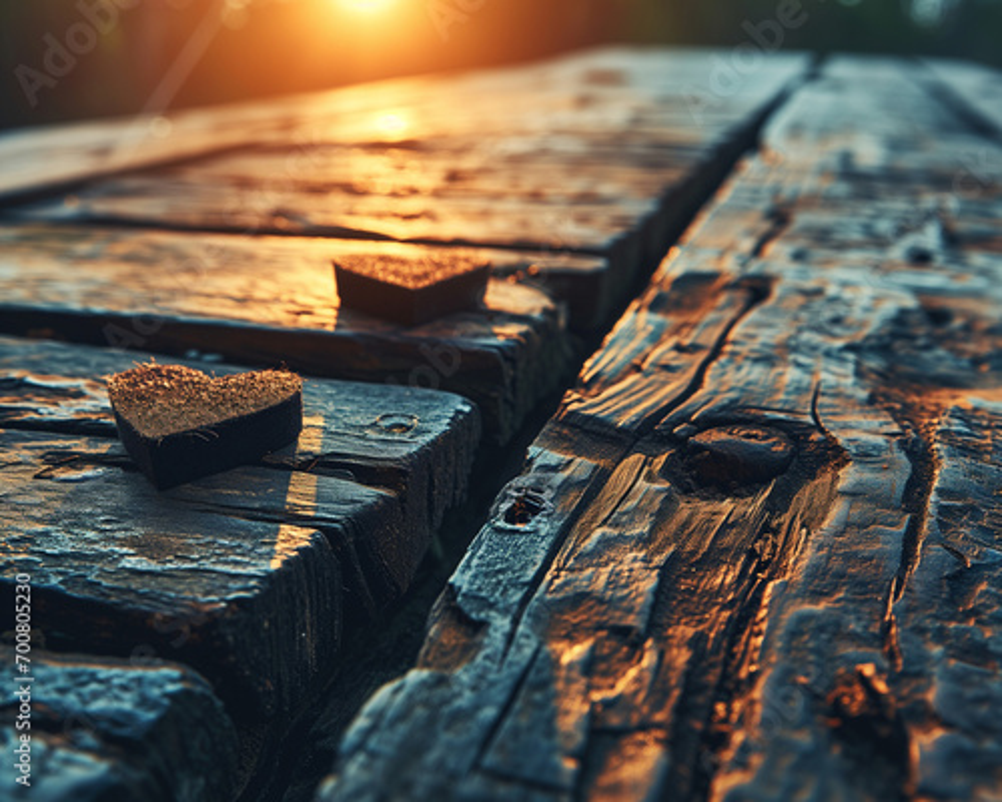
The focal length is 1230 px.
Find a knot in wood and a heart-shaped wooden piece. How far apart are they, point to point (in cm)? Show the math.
Knot in wood: pixel (738, 456), depth ≈ 28.6 cm
Heart-shaped wooden piece: pixel (203, 418), depth ≈ 26.7 cm
Gap across the image ≈ 12.1 cm
Depth gap = 28.6 − 26.7 = 1.9 cm
Total distance = √(gap across the image² + depth gap²) = √(12.1² + 1.9²) = 12.2 cm
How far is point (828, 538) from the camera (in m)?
0.26
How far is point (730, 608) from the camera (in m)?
0.24
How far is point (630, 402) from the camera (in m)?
0.32
